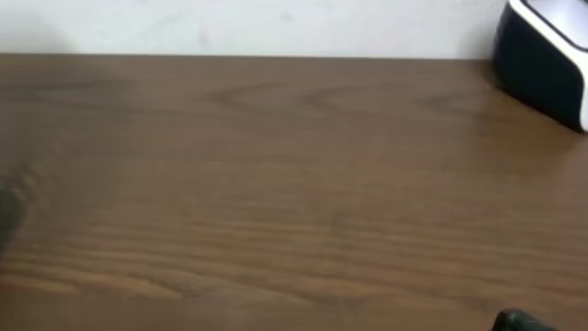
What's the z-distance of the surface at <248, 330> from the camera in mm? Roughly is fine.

308 millimeters

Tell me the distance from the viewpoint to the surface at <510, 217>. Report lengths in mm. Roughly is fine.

410 millimeters

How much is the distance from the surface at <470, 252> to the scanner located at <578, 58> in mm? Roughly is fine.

209 millimeters

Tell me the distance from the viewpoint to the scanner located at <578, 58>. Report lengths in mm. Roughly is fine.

481 millimeters

